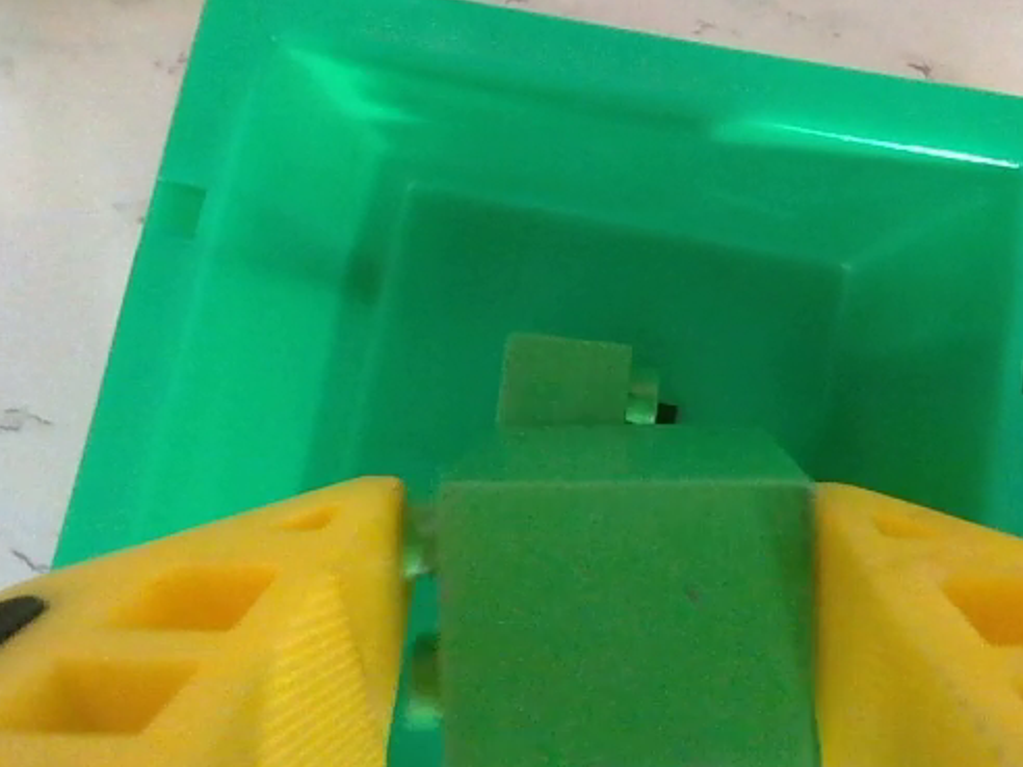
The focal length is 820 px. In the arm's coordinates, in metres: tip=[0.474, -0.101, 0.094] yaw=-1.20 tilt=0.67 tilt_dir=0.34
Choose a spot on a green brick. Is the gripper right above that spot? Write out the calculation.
Green brick: at (624, 566)
Spot straight below the gripper: (604, 524)
Error right in the picture ~ 0.001 m
Error up in the picture ~ -0.003 m
Picture right, in the arm's axes = (cos(yaw), sin(yaw)) = (cos(-1.20), sin(-1.20)) = (0.362, -0.932)
Picture up, in the arm's axes = (-sin(yaw), cos(yaw)) = (0.932, 0.362)
Move = error right * picture right + error up * picture up = 0.001 * (0.362, -0.932) + (-0.003) * (0.932, 0.362) = (-0.002, -0.002) m
New position = tip + move = (0.474, -0.101) + (-0.002, -0.002) = (0.472, -0.103) m
Distance to move = sqrt((-0.002)**2 + (-0.002)**2) = 0.003 m
Lined up (within 0.02 m)? 0.003 < 0.02, so yes
